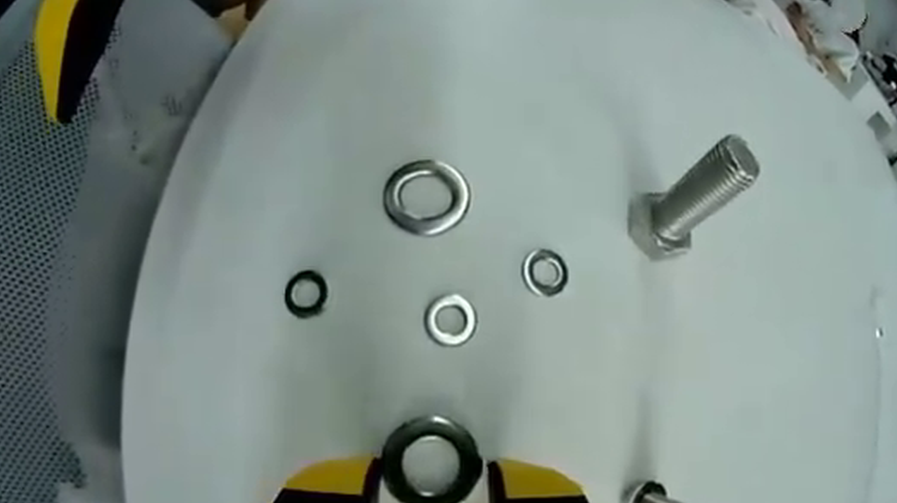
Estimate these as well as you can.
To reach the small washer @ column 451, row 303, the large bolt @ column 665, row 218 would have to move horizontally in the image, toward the left.
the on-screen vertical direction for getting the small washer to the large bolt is up
